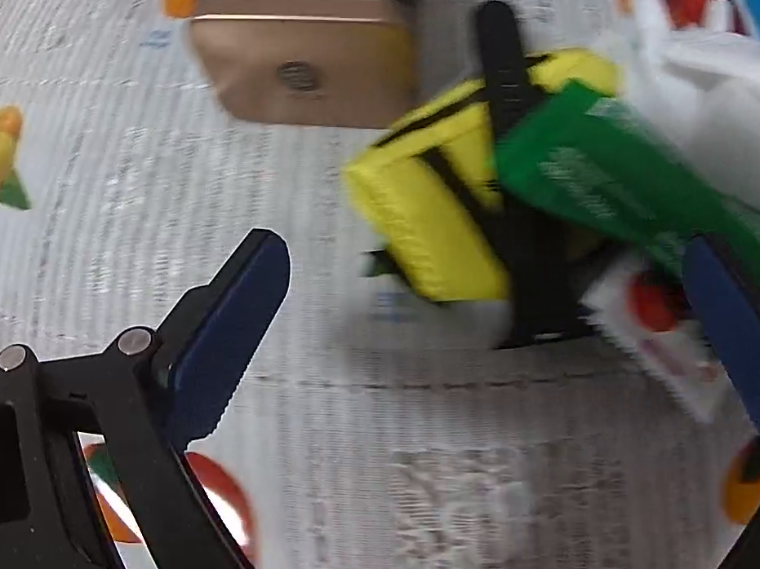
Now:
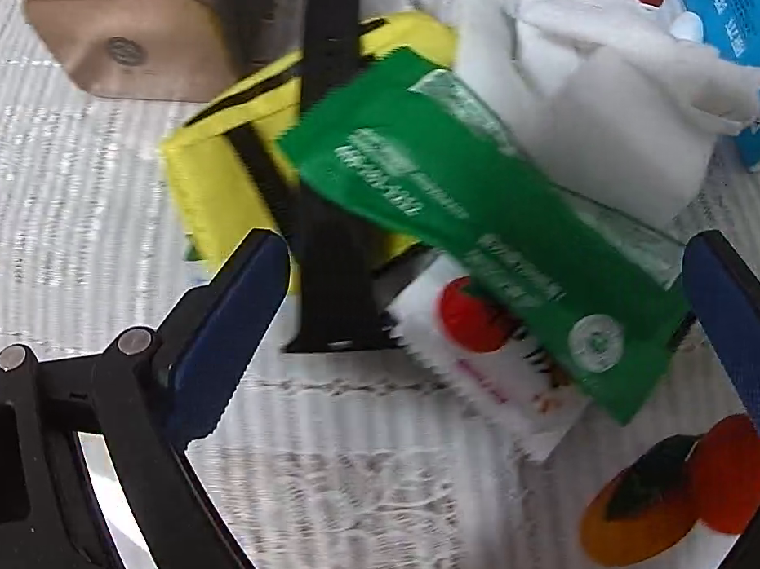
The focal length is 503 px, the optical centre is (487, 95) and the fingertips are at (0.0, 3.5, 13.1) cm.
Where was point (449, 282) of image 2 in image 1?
[636, 274]
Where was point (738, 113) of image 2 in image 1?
out of view
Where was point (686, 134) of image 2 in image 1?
out of view
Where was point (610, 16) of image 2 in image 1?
[735, 53]
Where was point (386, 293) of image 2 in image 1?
[580, 287]
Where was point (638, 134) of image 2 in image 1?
out of view
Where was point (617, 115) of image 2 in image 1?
[753, 133]
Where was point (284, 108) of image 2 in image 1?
[469, 132]
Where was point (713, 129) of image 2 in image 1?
out of view
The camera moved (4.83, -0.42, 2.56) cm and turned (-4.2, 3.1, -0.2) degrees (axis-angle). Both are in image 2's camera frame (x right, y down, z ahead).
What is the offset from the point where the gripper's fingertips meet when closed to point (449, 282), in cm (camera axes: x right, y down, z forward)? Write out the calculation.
In image 1: (636, 274)
Lens distortion: too large to triangulate
Depth by eye ≈ 12.7 cm
Right of the camera ≈ -1.0 cm
Down from the camera ≈ 5.0 cm
Offset = (right, down, depth) - fingertips = (-1.0, 5.0, 12.7) - (0.0, 3.5, 13.1) = (-1.0, 1.5, -0.4) cm
If I closed now, would that point be between the fingertips? maybe
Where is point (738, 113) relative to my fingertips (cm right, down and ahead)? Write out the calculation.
In image 1: out of view, so can't triangulate
Depth by eye ≈ 14.5 cm
Right of the camera ≈ 7.9 cm
Down from the camera ≈ 0.6 cm
Offset = (right, down, depth) - fingertips = (7.9, 0.6, 14.5) - (0.0, 3.5, 13.1) = (7.9, -2.9, 1.4) cm
If I closed now, would that point be between the fingertips? no
